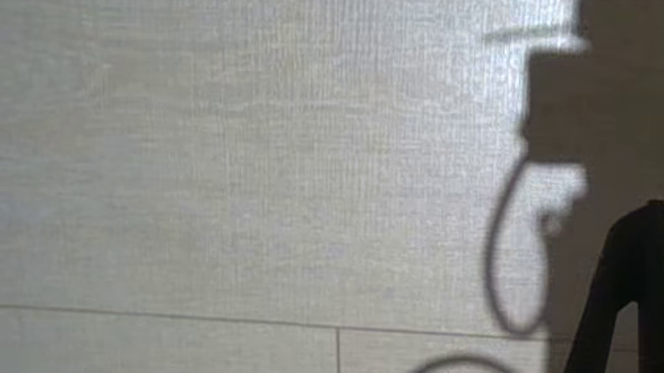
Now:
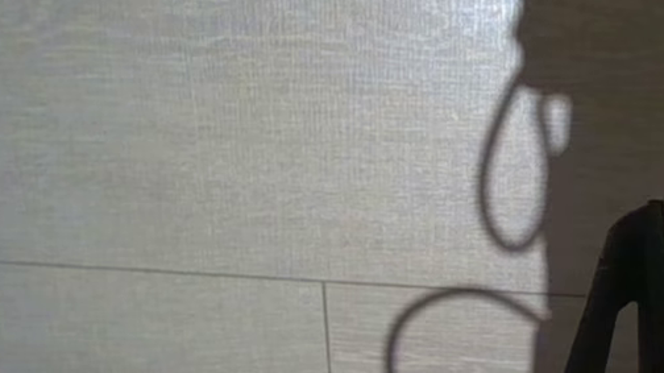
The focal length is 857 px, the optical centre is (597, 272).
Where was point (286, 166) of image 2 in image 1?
[309, 219]
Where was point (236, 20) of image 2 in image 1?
[270, 87]
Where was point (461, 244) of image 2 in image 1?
[467, 292]
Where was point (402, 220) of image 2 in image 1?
[413, 269]
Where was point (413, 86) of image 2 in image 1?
[427, 146]
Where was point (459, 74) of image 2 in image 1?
[469, 135]
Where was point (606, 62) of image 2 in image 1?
[602, 125]
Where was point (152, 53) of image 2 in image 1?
[192, 116]
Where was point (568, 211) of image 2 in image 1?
[567, 261]
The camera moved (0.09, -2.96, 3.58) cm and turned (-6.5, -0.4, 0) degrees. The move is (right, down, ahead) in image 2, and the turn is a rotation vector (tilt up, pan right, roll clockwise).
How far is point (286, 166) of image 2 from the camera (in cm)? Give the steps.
In image 1: (309, 219)
Lens distortion: small
Corrected for the turn = (309, 219) rotated by (6.5, 0.4, 0) degrees = (312, 121)
Disparity in y = 121 − 166 = -45 px
Pixels from centre = 121 − 272 = -151 px
Depth = (focal length × move down − pixels from centre × move ahead) / disparity = (857 × (-2.96) − (-151) × 3.58) / (-45) = (-2536.72 − (-540.58)) / (-45) = -1996.14 / (-45) = 44.4 cm
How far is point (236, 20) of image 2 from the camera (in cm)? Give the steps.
In image 1: (270, 87)
Lens distortion: small
Corrected for the turn = (270, 87) rotated by (6.5, 0.4, 0) degrees = (267, -17)
Disparity in y = -17 − 20 = -37 px
Pixels from centre = -17 − 272 = -289 px
Depth = (focal length × move down − pixels from centre × move ahead) / disparity = (857 × (-2.96) − (-289) × 3.58) / (-37) = (-2536.72 − (-1034.62)) / (-37) = -1502.1 / (-37) = 40.6 cm
